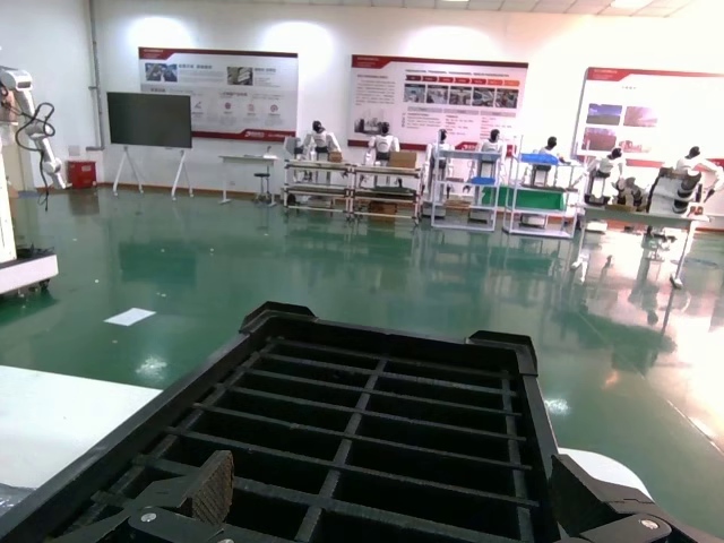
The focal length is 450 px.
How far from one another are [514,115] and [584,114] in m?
0.87

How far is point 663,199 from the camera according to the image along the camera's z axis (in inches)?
151.24

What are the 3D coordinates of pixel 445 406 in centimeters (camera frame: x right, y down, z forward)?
(7.8, 12.8, 43.0)

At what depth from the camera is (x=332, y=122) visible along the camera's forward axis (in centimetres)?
640.0

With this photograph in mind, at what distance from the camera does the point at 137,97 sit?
20.883 feet

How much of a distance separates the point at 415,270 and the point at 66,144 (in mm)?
5655

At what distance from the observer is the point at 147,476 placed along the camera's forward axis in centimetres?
32.5

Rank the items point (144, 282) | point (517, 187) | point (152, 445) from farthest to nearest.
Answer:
point (517, 187) → point (144, 282) → point (152, 445)

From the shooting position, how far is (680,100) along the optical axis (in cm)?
539.4

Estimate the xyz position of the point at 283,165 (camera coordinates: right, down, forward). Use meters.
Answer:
(-1.186, -1.591, 6.489)

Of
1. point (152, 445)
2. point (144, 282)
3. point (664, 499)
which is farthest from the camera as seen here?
point (144, 282)

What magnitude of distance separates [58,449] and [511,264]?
419.7 centimetres

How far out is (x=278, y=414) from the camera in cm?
42.5

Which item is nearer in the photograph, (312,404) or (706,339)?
(312,404)

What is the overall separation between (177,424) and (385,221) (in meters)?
5.61

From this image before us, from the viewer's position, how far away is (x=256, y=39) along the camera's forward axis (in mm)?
6288

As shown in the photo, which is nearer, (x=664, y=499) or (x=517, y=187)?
(x=664, y=499)

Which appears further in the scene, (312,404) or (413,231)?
(413,231)

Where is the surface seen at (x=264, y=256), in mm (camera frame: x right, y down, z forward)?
(-919, -167, 4071)

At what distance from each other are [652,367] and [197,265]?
332.2 cm

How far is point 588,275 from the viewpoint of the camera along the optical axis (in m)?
4.12

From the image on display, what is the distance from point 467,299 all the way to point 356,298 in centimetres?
82.9

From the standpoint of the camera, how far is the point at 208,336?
2516 mm
